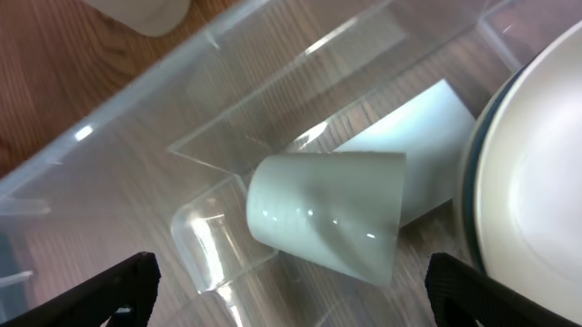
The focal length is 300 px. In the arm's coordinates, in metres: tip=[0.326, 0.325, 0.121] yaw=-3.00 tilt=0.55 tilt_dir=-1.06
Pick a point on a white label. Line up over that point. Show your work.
White label: at (418, 136)
Going straight down, the gripper lands at: (327, 223)
Gap right in the picture ≈ 0.067 m
Gap up in the picture ≈ 0.063 m
Picture right, in the arm's axes = (cos(yaw), sin(yaw)) = (cos(-3.00), sin(-3.00)) = (-0.990, -0.141)
Picture up, in the arm's axes = (-sin(yaw), cos(yaw)) = (0.141, -0.990)
Move = gap right × picture right + gap up × picture up = 0.067 × (-0.990, -0.141) + 0.063 × (0.141, -0.990) = (-0.057, -0.072) m
New position = tip + move = (0.326, 0.325) + (-0.057, -0.072) = (0.269, 0.253) m
Distance to move = √((-0.057)² + (-0.072)²) = 0.092 m
Lined up before moving (within 0.02 m)? 0.092 ≥ 0.02, so no
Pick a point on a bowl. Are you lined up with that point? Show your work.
Bowl: at (537, 182)
Going straight down, the gripper lands at: (327, 223)
Gap right in the picture ≈ 0.128 m
Gap up in the picture ≈ 0.030 m
Picture right, in the arm's axes = (cos(yaw), sin(yaw)) = (cos(-3.00), sin(-3.00)) = (-0.990, -0.141)
Picture up, in the arm's axes = (-sin(yaw), cos(yaw)) = (0.141, -0.990)
Move = gap right × picture right + gap up × picture up = 0.128 × (-0.990, -0.141) + 0.030 × (0.141, -0.990) = (-0.122, -0.048) m
New position = tip + move = (0.326, 0.325) + (-0.122, -0.048) = (0.204, 0.277) m
Distance to move = √((-0.122)² + (-0.048)²) = 0.131 m
Lined up (within 0.02 m)? 0.131 ≥ 0.02, so no
